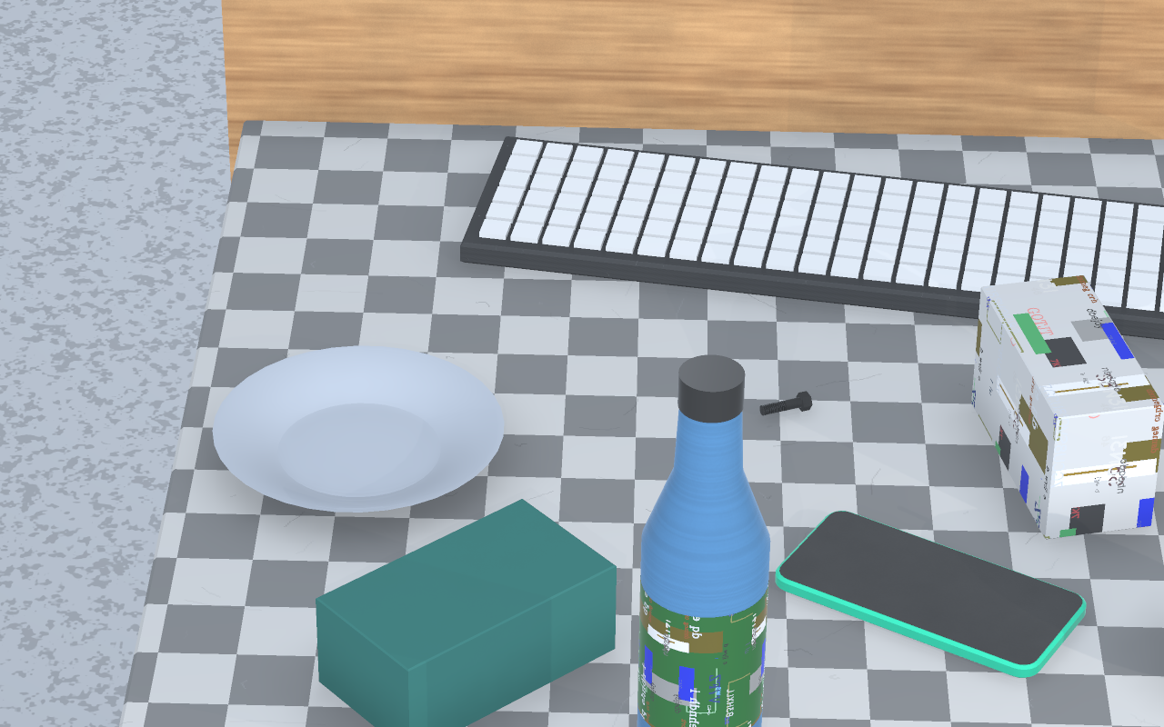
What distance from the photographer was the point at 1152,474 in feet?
6.253

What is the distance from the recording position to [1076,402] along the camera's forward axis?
6.180ft

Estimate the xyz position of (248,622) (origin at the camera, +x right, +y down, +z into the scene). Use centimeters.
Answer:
(-17.0, 13.3, 185.0)

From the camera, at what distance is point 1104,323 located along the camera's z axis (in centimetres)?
194.5

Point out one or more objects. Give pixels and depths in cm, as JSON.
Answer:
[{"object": "bolt", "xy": [788, 404], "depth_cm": 200.6}, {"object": "bottle", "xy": [705, 567], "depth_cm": 165.6}]

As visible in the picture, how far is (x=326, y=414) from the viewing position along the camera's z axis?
78.67 inches

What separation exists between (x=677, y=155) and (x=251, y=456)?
1.300 ft

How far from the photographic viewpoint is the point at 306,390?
6.584 ft

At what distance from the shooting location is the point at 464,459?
195.0 centimetres

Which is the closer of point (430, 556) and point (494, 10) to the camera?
point (430, 556)

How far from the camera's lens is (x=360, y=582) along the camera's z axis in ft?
5.873

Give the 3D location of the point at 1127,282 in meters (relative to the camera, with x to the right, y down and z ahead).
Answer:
(0.316, -0.047, 2.101)

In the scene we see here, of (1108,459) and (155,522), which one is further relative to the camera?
(155,522)

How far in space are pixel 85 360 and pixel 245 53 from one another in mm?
1113

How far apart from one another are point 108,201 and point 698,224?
150.2 centimetres

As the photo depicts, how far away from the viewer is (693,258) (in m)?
2.115

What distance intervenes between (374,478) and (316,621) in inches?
6.88

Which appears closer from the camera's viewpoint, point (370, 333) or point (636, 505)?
point (636, 505)
